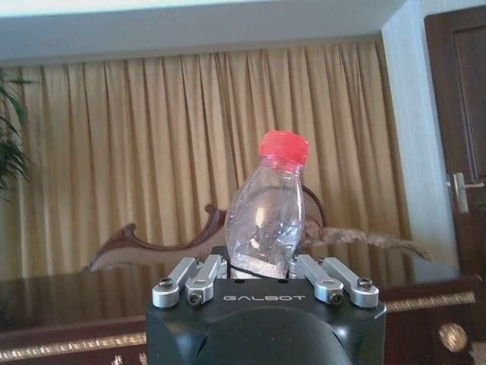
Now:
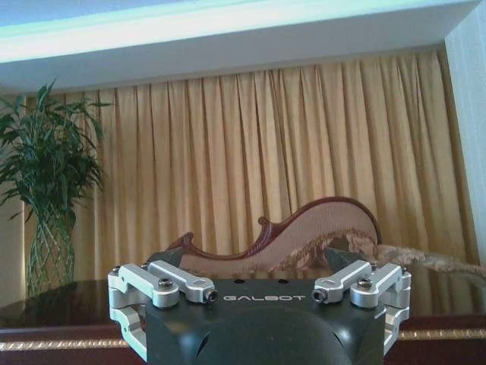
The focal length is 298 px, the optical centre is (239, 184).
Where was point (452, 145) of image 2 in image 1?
[389, 132]
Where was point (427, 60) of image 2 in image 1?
[366, 50]
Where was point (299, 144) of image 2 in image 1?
[246, 130]
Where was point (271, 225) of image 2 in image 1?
[218, 212]
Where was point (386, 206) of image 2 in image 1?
[331, 191]
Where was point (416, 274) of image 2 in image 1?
[357, 250]
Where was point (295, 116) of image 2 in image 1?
[242, 101]
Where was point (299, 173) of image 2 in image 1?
[247, 160]
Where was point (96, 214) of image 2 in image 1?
[22, 208]
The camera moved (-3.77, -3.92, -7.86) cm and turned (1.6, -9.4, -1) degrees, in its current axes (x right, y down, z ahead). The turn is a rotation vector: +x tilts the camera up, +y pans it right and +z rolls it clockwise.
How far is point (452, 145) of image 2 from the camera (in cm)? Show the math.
Match in image 1: (389, 132)
Lens distortion: small
With the camera's turn undone = (389, 132) rotated by (-1.6, 9.4, 1) degrees = (456, 139)
Shift in y = 139 - 145 = -6 px, too small to triangulate
Depth ≈ 252.0 cm
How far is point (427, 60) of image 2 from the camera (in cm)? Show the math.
Match in image 1: (366, 50)
Lens distortion: small
With the camera's turn undone = (366, 50) rotated by (-1.6, 9.4, 1) degrees = (429, 51)
Shift in y = 51 - 60 = -9 px, too small to triangulate
Depth ≈ 264.1 cm
